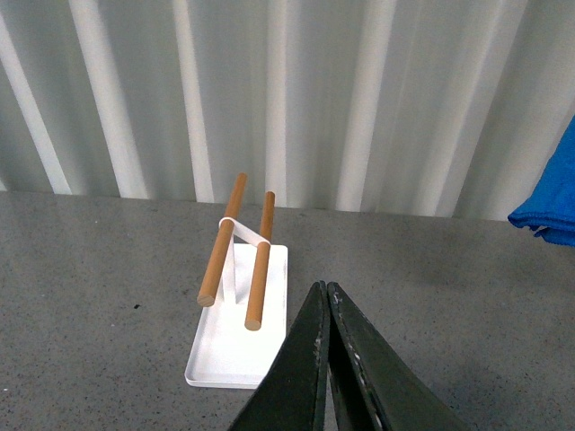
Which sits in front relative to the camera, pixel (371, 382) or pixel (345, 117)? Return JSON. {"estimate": "pixel (371, 382)"}
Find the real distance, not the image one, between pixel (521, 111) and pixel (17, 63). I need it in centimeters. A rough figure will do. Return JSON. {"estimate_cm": 81}
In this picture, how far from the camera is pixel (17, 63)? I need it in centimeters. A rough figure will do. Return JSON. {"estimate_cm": 55}
